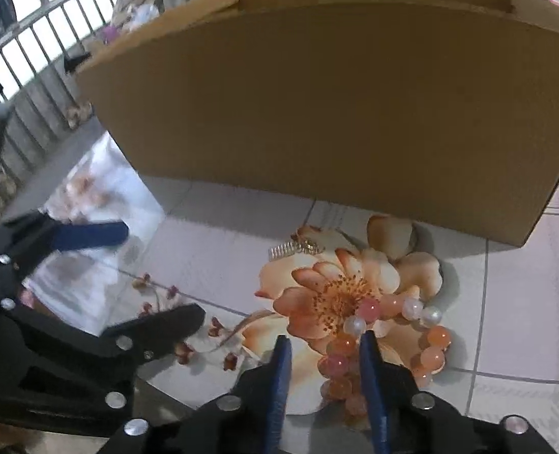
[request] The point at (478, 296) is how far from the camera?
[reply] Approximately 12.2 cm
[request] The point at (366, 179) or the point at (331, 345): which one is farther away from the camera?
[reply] The point at (366, 179)
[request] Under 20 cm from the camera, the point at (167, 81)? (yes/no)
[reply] Yes
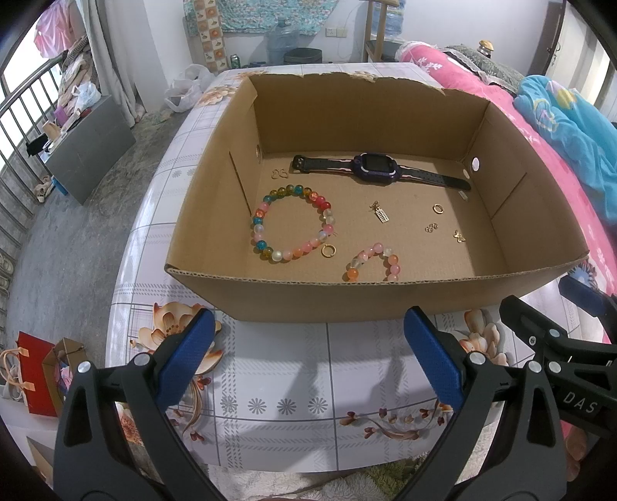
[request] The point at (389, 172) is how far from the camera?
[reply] Approximately 25.4 cm
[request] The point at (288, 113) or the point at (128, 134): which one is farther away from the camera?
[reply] The point at (128, 134)
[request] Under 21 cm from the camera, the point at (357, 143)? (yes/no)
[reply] No
